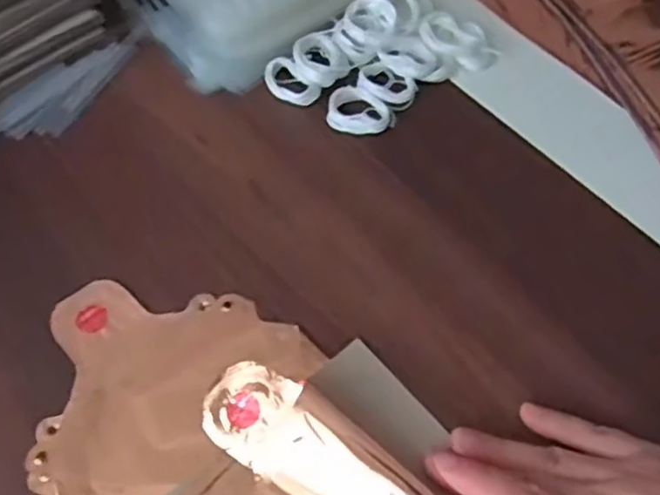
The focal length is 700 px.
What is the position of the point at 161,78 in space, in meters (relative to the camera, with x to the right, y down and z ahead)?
(-0.104, -0.104, 0.435)

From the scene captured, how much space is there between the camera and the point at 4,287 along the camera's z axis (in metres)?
0.36

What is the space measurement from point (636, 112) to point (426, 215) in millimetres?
139

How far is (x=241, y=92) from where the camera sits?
426 millimetres

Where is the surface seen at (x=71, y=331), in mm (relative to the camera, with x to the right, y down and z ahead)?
(-127, 41, 347)

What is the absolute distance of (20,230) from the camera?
0.38m

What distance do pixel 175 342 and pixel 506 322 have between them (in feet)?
0.53

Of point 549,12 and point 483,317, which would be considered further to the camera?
point 549,12

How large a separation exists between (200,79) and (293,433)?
0.23 metres

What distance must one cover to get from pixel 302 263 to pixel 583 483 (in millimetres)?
169

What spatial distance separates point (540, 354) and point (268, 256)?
0.14m

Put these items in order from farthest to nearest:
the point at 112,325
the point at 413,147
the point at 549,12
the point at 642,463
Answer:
1. the point at 549,12
2. the point at 413,147
3. the point at 112,325
4. the point at 642,463

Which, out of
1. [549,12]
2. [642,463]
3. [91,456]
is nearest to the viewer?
[642,463]

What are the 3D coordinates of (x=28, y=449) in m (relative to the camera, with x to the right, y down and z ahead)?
(-0.135, 0.090, 0.317)

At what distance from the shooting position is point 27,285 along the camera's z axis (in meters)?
0.36

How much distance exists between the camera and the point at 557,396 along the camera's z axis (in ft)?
1.04

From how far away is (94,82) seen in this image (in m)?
0.43

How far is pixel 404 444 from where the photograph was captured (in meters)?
0.31

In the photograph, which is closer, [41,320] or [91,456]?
[91,456]

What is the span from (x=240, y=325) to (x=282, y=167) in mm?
99

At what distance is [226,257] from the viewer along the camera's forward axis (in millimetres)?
367

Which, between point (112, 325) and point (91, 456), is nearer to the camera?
point (91, 456)

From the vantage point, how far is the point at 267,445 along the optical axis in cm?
30.6
